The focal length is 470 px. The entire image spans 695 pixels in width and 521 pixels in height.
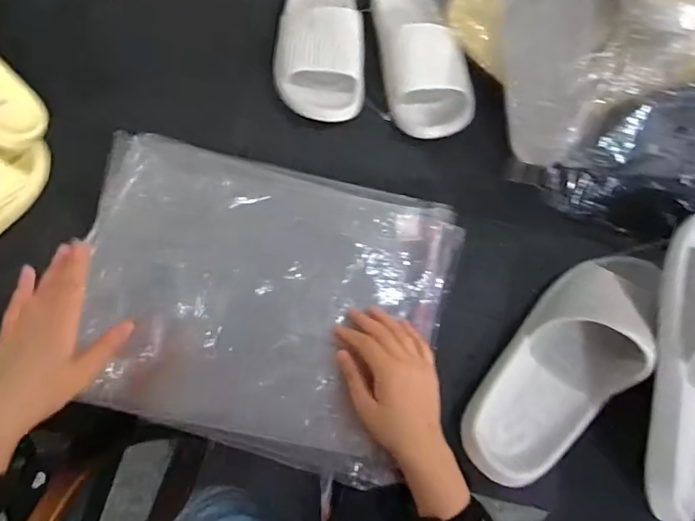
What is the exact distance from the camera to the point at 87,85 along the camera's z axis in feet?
2.71

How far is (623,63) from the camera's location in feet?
1.50

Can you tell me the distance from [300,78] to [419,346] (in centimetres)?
37.0

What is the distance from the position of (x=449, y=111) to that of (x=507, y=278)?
226 mm

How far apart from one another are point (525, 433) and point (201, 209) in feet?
1.33

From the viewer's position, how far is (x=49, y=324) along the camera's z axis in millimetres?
395

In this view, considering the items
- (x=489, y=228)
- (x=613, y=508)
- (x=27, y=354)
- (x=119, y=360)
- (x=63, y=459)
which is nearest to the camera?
(x=27, y=354)

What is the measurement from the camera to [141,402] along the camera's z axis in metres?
0.46

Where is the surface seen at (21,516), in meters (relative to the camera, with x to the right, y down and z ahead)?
(-0.272, 0.214, 0.391)

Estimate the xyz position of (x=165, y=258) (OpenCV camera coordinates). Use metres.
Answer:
(-0.199, -0.003, 0.512)

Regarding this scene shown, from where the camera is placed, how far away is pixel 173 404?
462 mm

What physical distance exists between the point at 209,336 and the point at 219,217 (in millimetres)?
128

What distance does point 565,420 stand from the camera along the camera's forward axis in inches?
17.89

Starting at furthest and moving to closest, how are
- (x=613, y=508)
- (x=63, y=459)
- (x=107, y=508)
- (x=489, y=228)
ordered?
(x=107, y=508) → (x=613, y=508) → (x=489, y=228) → (x=63, y=459)

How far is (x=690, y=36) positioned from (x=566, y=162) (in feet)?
0.49

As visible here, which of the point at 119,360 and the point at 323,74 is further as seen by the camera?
the point at 323,74

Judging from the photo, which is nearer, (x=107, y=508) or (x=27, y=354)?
(x=27, y=354)

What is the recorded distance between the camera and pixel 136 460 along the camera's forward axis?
3.790ft

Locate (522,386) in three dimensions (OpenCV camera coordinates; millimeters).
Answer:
(175, 126, 469)

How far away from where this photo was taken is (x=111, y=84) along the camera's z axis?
849 millimetres

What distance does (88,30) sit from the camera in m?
0.79

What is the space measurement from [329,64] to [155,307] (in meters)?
0.37
